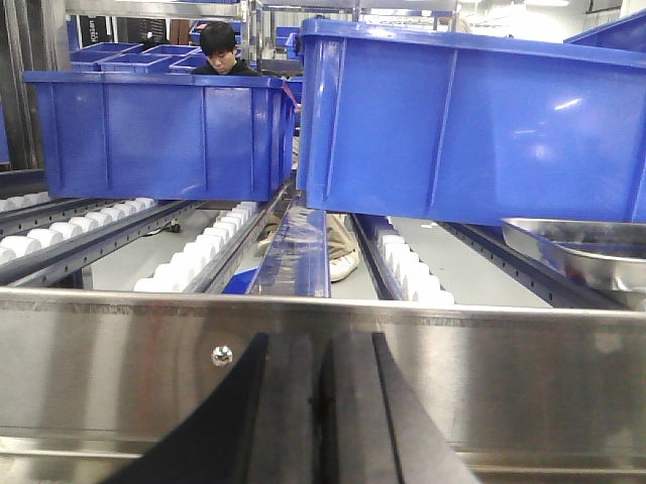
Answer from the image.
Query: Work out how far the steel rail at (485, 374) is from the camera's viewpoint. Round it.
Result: The depth is 21 cm.
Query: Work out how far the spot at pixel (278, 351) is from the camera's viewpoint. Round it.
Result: The depth is 10 cm.
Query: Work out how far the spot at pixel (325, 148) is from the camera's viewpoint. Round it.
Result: The depth is 48 cm.
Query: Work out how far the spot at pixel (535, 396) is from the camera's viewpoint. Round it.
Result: The depth is 21 cm.
